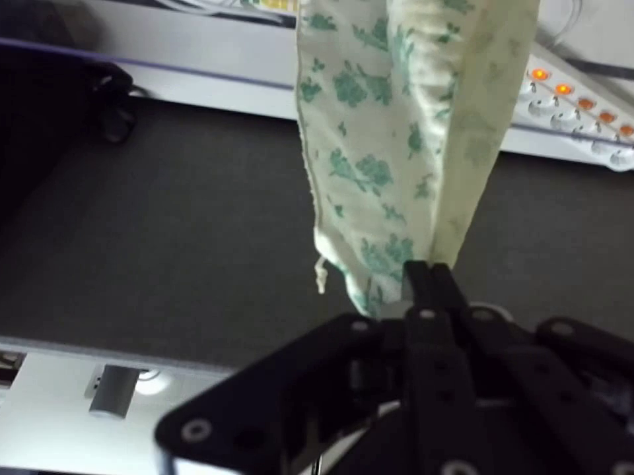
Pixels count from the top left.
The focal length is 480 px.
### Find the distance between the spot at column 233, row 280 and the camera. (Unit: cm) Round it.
65 centimeters

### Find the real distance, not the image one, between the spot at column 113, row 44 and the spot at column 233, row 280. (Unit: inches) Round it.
15 inches

